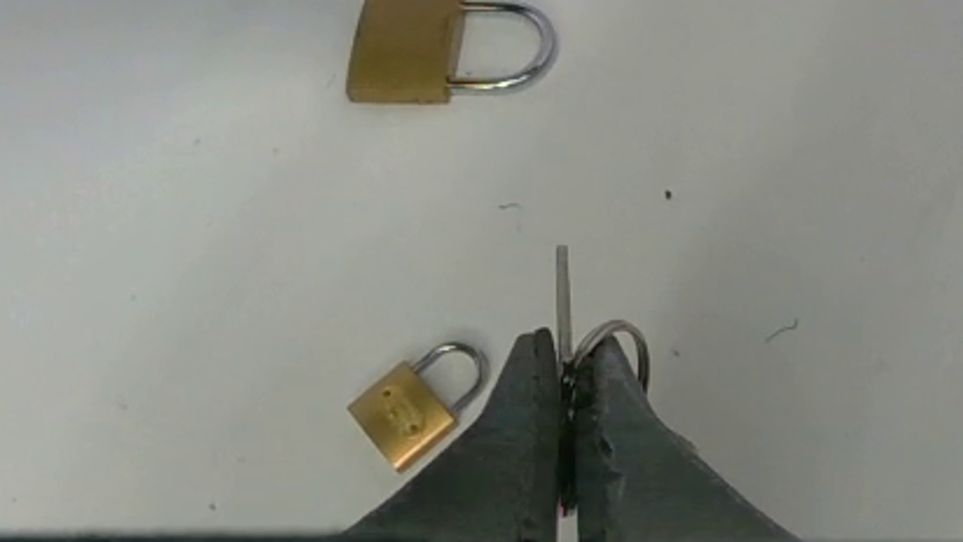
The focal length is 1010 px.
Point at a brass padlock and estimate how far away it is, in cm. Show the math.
Pixel: (403, 417)
Edge pixels: (373, 440), (481, 350)
Size in pixels = √((481 - 373)² + (440 - 350)²) = 141 px
Physical size ≈ 5.8 cm
Depth = focal length · physical size / size in pixels = 1010 · 5.8 / 141 = 41.5 cm
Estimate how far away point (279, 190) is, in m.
0.49
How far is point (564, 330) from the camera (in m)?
0.44
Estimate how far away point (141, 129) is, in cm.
51.3
